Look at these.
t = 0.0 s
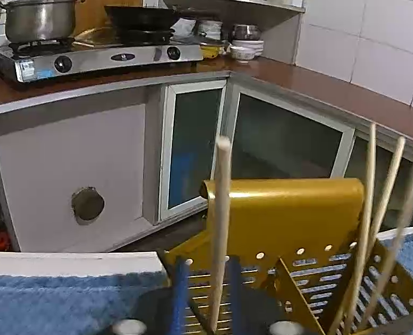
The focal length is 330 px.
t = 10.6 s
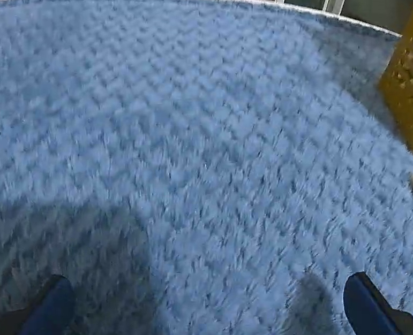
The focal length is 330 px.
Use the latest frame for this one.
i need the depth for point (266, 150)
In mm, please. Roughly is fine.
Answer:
167
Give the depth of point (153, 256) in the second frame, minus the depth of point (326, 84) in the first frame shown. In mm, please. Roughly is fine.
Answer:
-1191
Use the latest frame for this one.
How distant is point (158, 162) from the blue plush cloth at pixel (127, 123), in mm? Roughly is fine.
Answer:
31
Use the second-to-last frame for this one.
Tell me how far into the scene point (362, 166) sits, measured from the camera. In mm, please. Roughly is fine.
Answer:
999
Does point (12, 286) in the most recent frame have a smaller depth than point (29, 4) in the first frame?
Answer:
Yep
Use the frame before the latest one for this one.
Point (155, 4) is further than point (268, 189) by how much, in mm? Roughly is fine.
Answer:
1366
